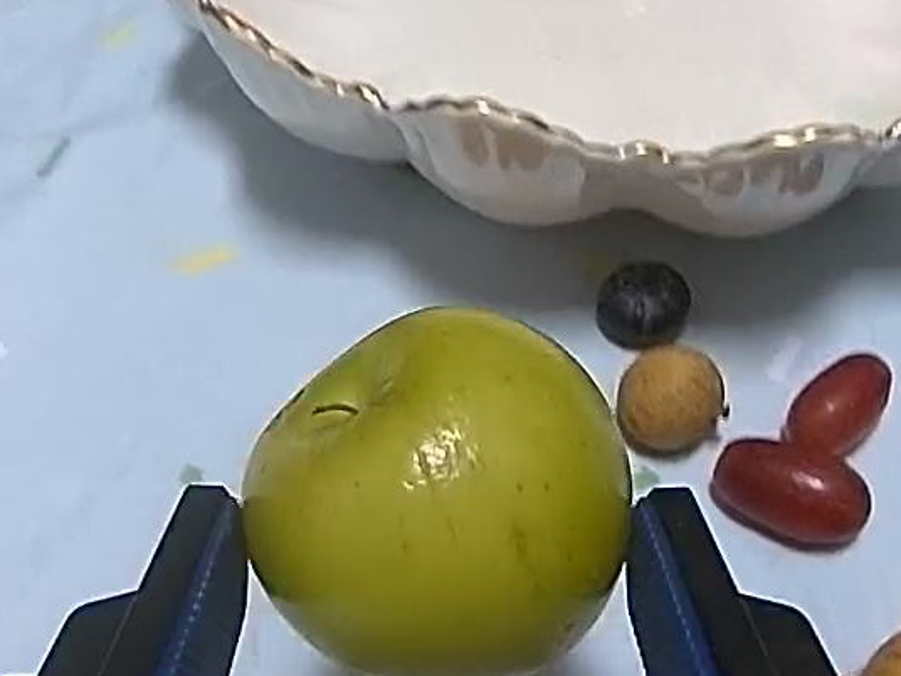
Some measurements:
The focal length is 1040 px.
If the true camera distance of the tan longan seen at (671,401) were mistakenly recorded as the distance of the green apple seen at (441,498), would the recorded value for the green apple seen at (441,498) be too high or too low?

too high

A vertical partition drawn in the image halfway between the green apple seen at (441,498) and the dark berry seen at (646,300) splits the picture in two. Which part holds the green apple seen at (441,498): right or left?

left

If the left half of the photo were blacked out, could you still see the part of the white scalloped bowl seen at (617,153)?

yes

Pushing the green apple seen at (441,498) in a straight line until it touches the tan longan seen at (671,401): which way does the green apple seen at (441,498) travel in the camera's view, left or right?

right

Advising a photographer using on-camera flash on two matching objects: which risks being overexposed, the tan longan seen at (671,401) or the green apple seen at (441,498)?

the green apple

